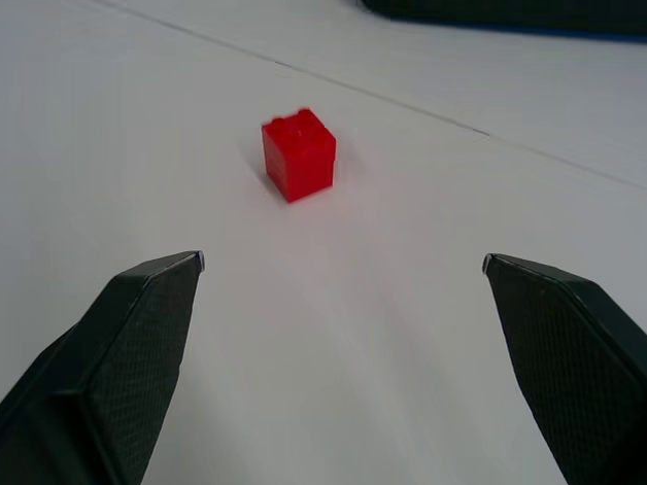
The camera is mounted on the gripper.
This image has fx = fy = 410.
Operator: Which of the red cube seen at [298, 153] and the spot at [438, 122] is at the front, depth-wise?
Robot: The red cube seen at [298, 153].
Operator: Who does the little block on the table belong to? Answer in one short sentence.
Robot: I can't tell who owns it from this photo.
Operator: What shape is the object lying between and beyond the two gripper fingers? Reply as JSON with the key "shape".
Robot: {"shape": "cube"}
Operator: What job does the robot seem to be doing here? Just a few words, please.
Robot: Probably picking up the red block
